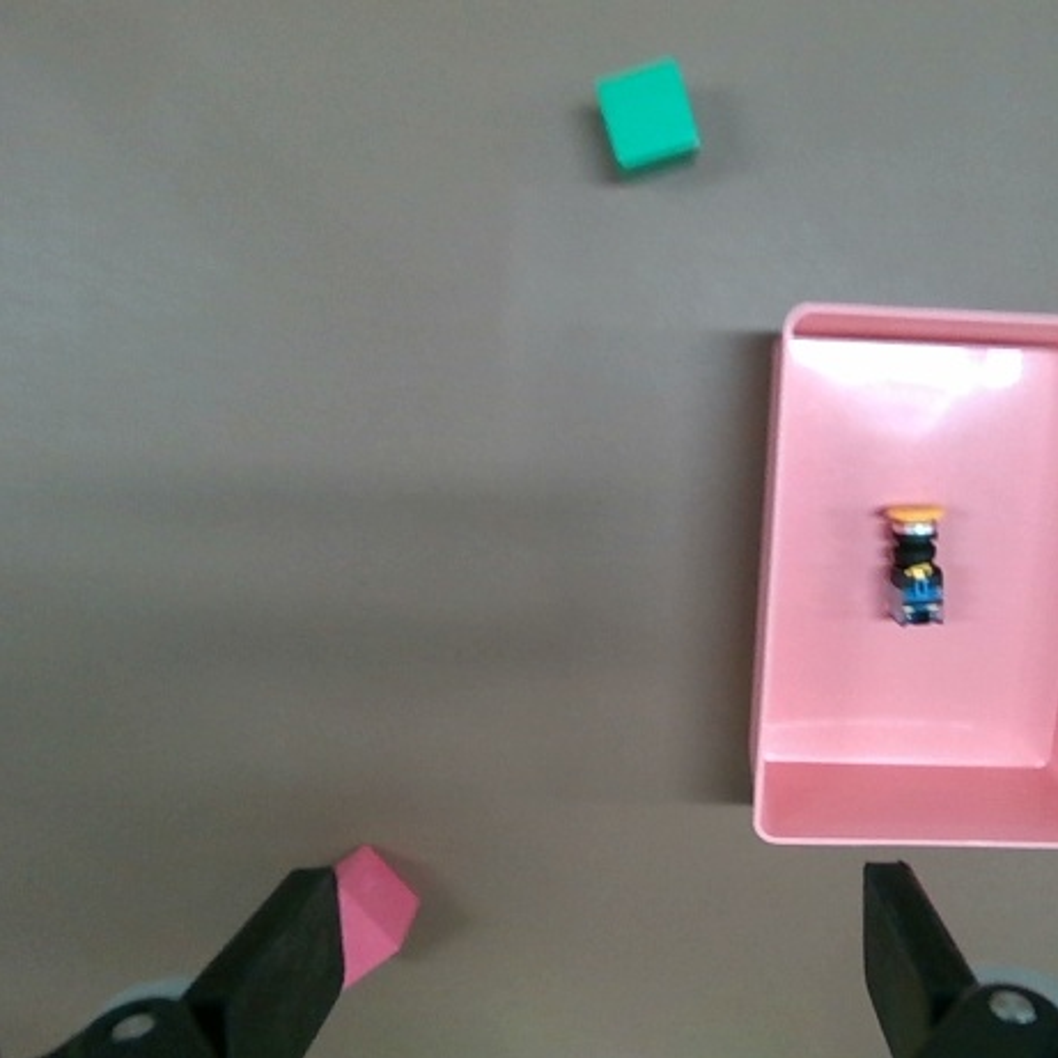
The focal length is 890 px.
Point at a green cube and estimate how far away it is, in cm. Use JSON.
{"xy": [643, 102], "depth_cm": 51.4}
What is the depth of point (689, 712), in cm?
63.7
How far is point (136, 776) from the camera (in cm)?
63.5
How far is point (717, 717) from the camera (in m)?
0.638
